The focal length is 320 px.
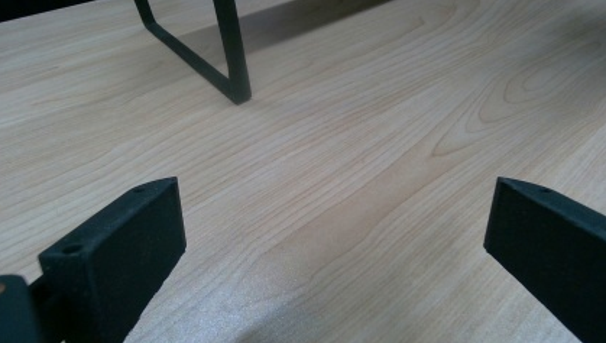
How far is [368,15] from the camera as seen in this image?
375 mm

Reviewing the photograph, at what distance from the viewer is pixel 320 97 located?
0.259 metres

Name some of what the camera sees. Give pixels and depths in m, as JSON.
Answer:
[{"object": "shelf leg", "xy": [230, 51], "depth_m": 0.228}]

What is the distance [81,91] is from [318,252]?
0.887 ft

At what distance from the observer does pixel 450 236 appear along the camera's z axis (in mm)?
164

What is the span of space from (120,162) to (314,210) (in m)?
0.141

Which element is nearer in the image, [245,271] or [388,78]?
[245,271]

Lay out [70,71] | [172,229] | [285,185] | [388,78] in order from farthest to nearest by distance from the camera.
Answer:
[70,71] → [388,78] → [285,185] → [172,229]

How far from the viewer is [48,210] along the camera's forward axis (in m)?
0.191

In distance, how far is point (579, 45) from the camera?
0.299m

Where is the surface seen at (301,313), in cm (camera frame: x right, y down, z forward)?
(-0.1, 6.4, 14.1)

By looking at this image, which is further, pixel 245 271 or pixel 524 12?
pixel 524 12

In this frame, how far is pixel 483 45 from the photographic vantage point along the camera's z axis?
309 millimetres

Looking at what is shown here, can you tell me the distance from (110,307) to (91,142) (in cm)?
21.5

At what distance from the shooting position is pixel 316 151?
0.707 ft

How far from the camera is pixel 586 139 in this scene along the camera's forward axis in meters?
0.209

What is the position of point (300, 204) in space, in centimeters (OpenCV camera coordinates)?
(-0.2, 1.9, 18.4)

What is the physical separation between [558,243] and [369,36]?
1.015 ft
